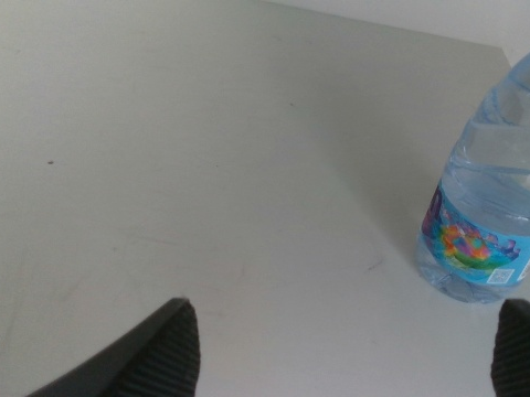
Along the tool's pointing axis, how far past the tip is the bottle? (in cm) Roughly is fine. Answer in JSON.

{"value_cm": 12}

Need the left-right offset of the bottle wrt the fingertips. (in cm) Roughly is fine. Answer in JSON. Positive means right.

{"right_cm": 8}

